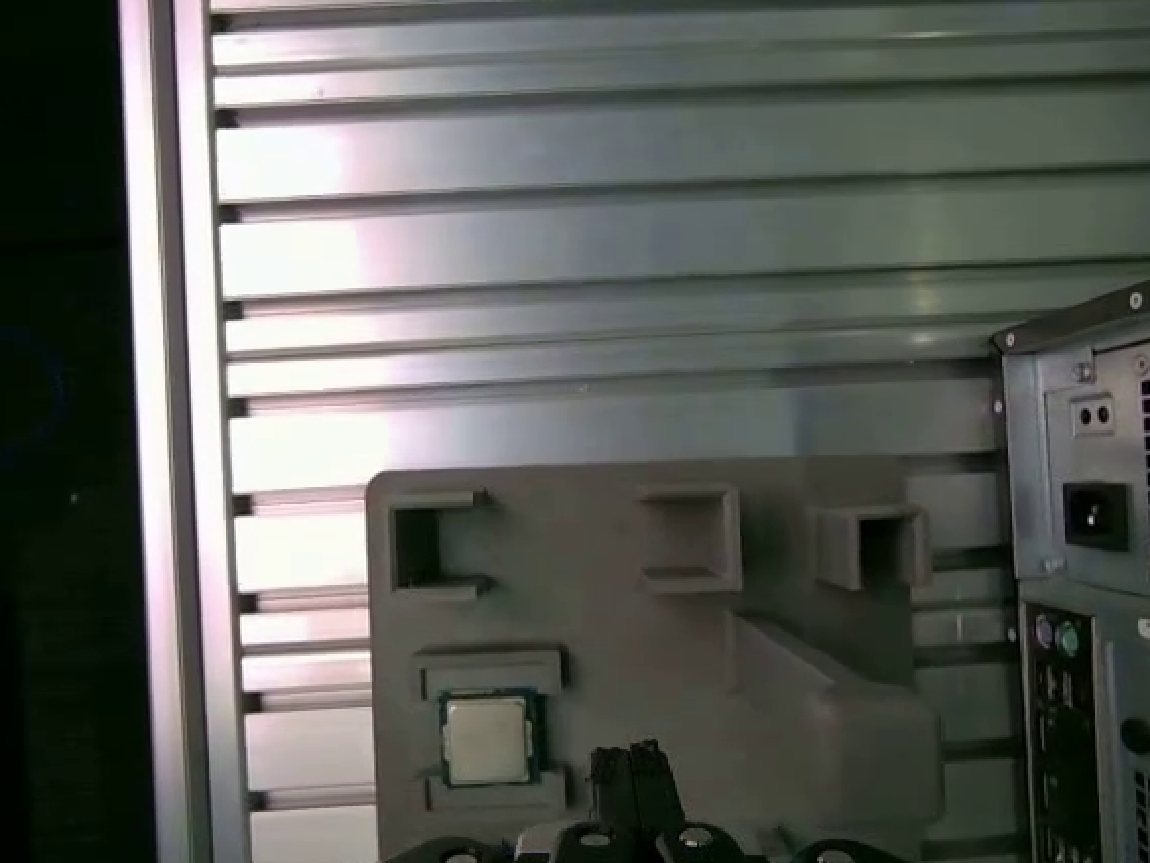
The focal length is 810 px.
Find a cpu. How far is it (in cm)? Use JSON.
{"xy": [486, 736], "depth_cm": 30.5}
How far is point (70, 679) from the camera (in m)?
1.164
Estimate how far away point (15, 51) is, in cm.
115.5
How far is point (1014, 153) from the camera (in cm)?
33.8
